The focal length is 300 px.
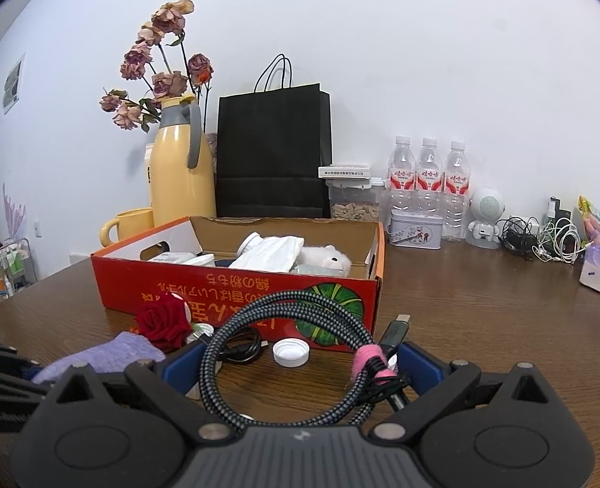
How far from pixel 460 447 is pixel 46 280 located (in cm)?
64.7

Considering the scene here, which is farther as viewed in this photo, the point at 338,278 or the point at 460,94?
the point at 460,94

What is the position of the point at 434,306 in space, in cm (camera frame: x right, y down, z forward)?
(16.2, 7.2, 32.8)

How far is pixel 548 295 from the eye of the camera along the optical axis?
33.6 centimetres

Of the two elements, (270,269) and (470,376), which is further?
(270,269)

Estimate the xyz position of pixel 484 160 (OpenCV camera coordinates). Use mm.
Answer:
(435, -208, 594)

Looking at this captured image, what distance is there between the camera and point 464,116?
1.913 ft

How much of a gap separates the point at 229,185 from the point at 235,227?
22.1cm

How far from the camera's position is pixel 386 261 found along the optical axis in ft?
1.589

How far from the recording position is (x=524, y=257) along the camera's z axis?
50.9 centimetres

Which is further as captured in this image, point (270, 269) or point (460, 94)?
point (460, 94)

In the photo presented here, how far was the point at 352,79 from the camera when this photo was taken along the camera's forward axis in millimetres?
639

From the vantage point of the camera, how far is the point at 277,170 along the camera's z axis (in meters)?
0.637

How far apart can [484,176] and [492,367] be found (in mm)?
550

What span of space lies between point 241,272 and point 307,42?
0.674 m

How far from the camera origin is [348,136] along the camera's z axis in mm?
681

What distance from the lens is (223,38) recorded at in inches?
27.24

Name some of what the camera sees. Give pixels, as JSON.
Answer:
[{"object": "coiled cable", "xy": [287, 325]}]
